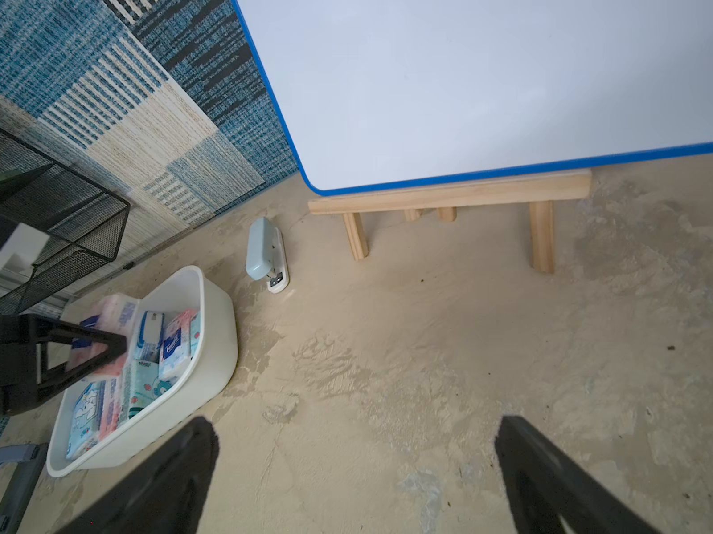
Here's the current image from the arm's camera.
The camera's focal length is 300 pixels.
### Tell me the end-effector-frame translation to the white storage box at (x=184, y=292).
The gripper should go 23.9 cm to the left, 12.9 cm down and 29.0 cm forward.

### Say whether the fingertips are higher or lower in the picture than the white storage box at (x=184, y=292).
The fingertips are lower in the picture.

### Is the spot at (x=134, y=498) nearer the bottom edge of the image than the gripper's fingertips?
Yes.

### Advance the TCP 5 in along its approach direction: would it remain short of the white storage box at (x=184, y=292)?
Yes.

